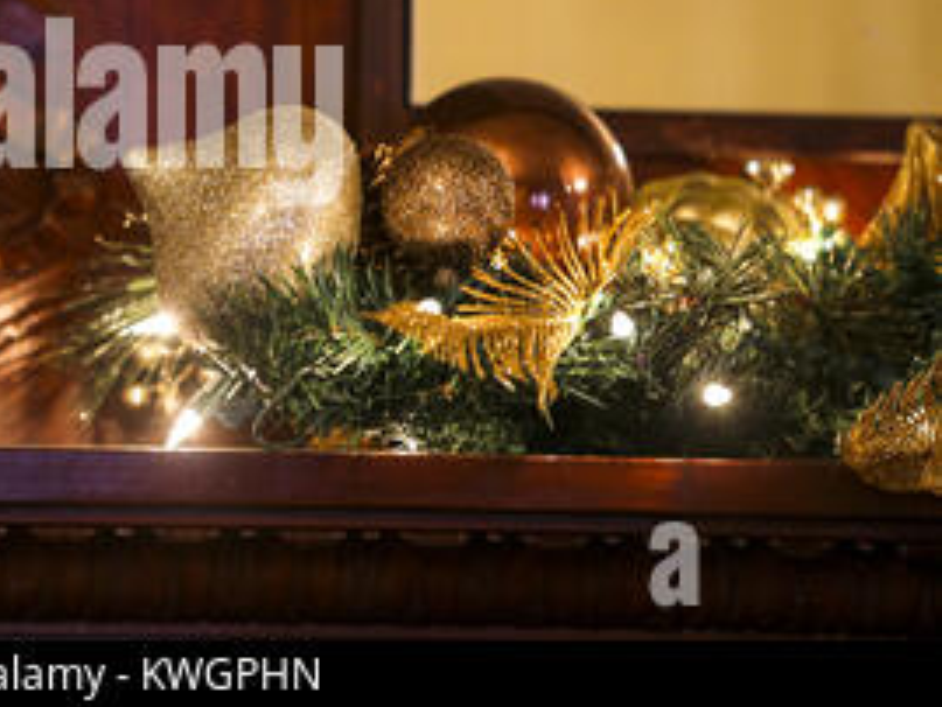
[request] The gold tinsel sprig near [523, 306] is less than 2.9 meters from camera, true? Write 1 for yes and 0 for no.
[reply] 1
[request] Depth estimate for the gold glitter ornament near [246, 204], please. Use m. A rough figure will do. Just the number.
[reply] 1.3
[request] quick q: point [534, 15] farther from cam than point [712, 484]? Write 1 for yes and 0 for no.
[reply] 1
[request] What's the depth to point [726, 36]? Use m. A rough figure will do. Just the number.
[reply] 1.5
